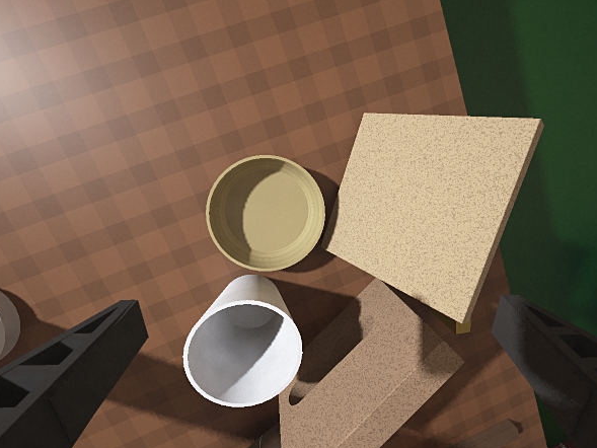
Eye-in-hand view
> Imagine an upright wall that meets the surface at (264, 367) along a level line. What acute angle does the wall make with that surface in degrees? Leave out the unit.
8
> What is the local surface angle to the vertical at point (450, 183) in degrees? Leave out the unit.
32
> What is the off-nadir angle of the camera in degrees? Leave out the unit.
12
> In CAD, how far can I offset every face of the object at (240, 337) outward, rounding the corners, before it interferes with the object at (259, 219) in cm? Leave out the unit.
1
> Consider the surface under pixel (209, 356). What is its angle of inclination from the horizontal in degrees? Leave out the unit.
82
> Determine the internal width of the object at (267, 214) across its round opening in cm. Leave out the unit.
10
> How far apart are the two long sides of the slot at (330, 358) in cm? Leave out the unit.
3
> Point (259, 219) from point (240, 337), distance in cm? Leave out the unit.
12
